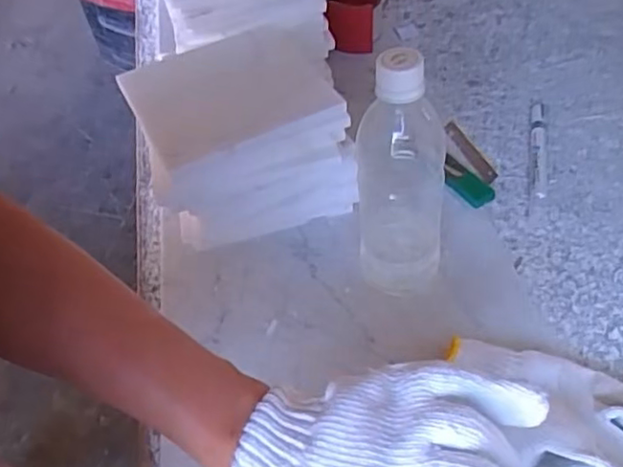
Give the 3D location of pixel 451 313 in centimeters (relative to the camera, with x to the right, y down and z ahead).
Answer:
(11.4, 6.5, 50.8)

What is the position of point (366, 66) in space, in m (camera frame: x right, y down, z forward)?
(0.067, -0.205, 0.766)

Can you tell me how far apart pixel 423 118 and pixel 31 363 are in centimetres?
30.3

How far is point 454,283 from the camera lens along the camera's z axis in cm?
52.6

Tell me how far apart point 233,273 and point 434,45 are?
0.432 metres

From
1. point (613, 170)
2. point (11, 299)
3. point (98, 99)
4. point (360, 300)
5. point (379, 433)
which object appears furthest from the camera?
point (98, 99)

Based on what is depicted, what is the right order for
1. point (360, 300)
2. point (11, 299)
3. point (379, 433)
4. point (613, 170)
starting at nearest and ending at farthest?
1. point (379, 433)
2. point (11, 299)
3. point (360, 300)
4. point (613, 170)

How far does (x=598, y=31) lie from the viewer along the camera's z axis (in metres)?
0.781

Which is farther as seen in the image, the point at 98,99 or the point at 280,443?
the point at 98,99

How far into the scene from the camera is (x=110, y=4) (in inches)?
73.52

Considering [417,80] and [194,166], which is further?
[194,166]

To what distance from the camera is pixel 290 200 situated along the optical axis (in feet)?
1.799

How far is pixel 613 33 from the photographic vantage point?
2.536ft

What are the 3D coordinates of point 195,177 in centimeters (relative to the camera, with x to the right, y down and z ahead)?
(-8.8, -4.3, 47.7)

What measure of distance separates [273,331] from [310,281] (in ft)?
0.187

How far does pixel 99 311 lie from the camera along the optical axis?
313mm

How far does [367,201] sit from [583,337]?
0.202 meters

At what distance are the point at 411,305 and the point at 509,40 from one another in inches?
17.49

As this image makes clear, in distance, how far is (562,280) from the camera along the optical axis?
0.531 meters

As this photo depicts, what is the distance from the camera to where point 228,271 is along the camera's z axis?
1.804 feet

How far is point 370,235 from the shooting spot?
0.525m

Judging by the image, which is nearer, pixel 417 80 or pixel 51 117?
pixel 417 80

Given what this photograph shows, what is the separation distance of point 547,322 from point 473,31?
0.459 meters
